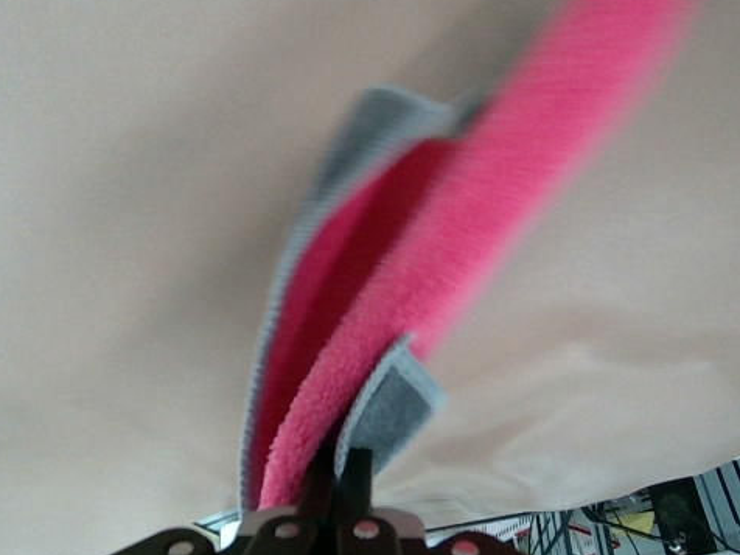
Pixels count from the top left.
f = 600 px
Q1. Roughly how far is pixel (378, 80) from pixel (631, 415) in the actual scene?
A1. 482 mm

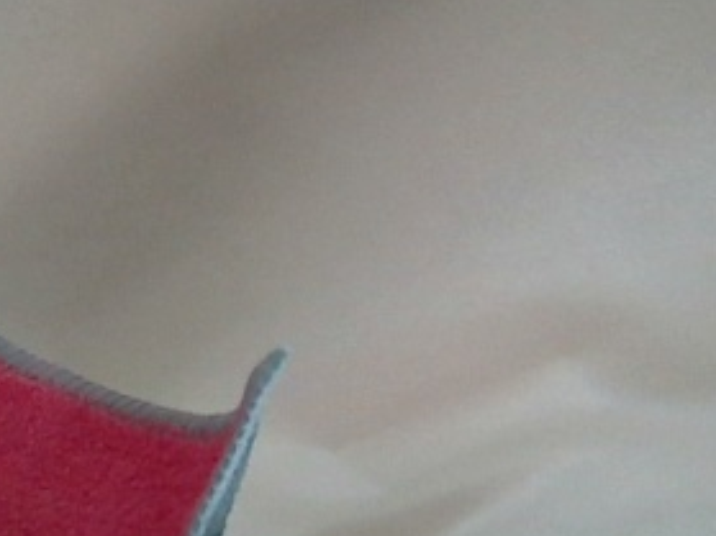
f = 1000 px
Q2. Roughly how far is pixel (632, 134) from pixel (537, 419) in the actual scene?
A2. 224 mm

